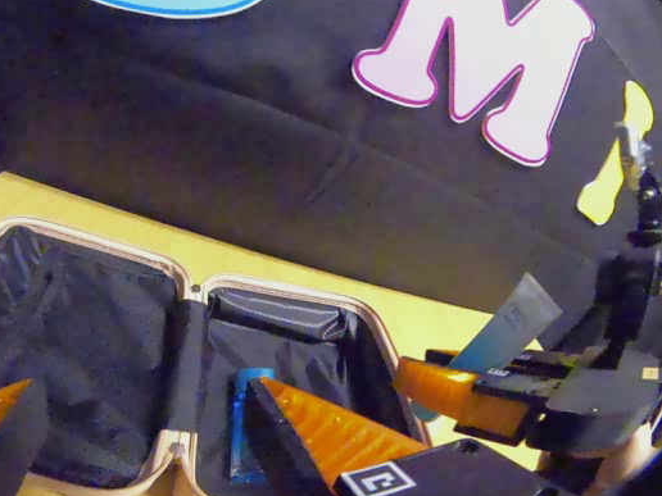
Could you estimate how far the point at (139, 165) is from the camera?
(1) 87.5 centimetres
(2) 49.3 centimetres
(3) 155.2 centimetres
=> (2)
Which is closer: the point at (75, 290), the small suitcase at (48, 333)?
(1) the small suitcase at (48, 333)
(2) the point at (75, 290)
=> (1)
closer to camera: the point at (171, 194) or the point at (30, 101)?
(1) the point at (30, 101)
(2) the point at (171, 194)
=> (1)
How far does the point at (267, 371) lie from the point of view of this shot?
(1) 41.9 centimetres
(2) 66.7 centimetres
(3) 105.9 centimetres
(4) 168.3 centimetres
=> (1)
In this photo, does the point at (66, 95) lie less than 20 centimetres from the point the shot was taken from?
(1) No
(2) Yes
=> (1)
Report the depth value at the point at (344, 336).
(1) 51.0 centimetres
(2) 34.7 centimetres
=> (1)
